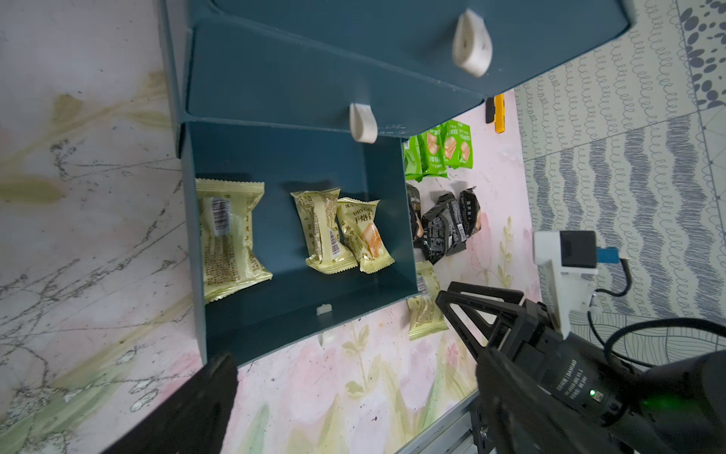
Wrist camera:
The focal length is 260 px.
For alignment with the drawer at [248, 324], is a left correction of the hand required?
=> Yes
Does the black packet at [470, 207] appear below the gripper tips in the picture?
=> No
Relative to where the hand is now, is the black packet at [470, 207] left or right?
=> Right
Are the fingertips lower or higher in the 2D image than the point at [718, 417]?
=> Higher
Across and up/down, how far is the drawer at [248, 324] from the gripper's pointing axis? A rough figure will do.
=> 0.09 meters left / 0.08 meters down
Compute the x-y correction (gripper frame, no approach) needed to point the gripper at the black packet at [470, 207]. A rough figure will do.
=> 0.18 meters right / 0.08 meters down
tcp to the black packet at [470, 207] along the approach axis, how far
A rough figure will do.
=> 0.31 meters
